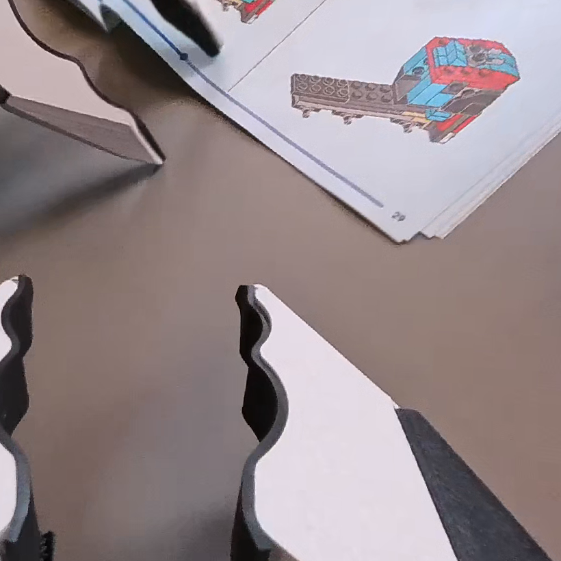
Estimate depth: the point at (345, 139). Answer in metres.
0.204 metres.

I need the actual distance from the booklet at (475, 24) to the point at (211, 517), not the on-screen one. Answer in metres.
0.179 metres.

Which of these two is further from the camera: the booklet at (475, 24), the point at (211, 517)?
The booklet at (475, 24).

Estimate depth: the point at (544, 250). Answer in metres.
0.173 metres.

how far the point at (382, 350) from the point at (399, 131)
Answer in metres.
0.076 metres.

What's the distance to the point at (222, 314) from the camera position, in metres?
0.182 metres.

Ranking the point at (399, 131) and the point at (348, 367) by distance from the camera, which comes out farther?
The point at (399, 131).

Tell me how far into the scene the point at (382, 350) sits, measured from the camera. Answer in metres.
0.167 metres.

